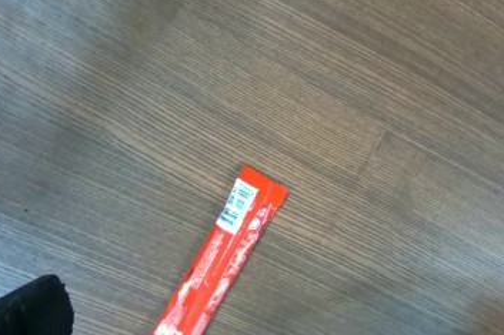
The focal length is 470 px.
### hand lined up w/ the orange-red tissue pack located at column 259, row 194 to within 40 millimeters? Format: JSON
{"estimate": false}

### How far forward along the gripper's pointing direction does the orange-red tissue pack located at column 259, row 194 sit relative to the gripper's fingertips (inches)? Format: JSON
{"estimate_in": 7.6}

